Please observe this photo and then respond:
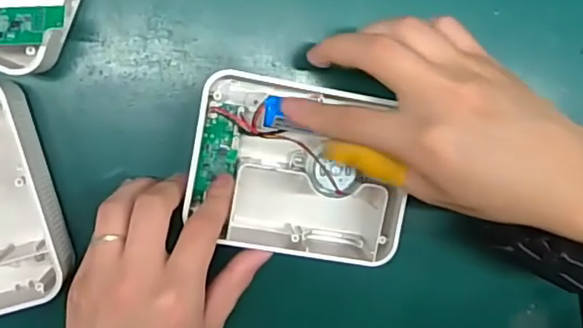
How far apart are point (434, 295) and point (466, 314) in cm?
2.8

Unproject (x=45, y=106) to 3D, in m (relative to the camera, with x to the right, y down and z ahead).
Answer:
(-0.147, -0.034, 0.350)

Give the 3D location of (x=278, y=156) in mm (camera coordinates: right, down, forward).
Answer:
(-8, -5, 367)

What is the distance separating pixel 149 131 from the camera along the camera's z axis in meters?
0.37

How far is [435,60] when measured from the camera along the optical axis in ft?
0.96

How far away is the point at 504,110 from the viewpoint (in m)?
0.29

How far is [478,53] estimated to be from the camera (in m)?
0.31

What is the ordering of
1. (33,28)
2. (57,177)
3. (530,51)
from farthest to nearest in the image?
(530,51), (57,177), (33,28)

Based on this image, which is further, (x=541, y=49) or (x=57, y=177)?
(x=541, y=49)

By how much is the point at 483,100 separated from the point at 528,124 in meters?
0.03

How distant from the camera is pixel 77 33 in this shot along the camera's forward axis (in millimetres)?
349

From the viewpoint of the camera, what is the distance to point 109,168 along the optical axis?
1.198ft

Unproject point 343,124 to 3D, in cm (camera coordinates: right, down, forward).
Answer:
(2.8, -2.1, 31.2)

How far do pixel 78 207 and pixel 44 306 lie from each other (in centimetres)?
6.3

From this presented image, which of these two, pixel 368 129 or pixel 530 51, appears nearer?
pixel 368 129

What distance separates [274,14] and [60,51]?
130 mm

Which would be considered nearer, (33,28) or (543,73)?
(33,28)

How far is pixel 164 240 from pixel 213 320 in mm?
55

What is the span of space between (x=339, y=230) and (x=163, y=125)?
5.09 inches

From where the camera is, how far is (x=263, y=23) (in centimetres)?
36.7

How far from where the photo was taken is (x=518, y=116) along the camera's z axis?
11.36 inches

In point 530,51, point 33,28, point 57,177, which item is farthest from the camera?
point 530,51

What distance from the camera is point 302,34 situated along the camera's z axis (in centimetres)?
37.2
